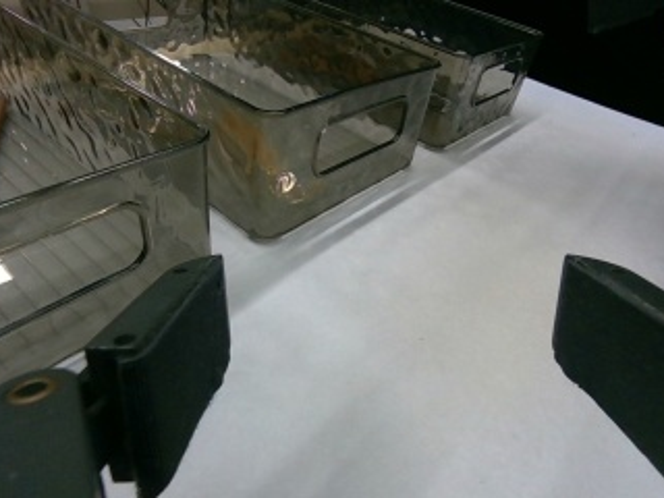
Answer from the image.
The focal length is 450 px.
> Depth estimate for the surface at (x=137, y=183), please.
About 16.3 centimetres
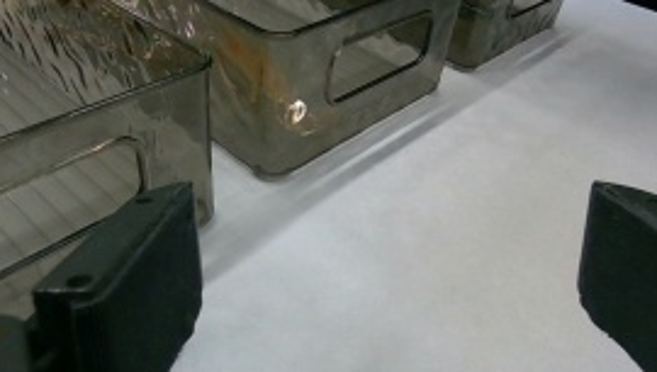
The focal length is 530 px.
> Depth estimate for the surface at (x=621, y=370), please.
About 19.3 centimetres
